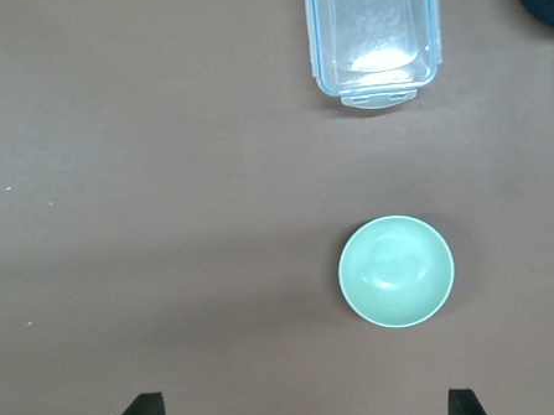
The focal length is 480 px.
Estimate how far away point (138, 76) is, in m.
0.59
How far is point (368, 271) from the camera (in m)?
0.61
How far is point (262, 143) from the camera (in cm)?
59.9
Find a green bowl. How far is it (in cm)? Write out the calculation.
Location: (398, 263)
Edge pixels: (356, 231), (436, 311)
Size in the image = sqrt((436 - 356)**2 + (311 - 231)**2) = 113 px
True size ~ 13.8 cm
Depth = focal length * true size / size in the image = 480 * 13.8 / 113 = 58.6 cm
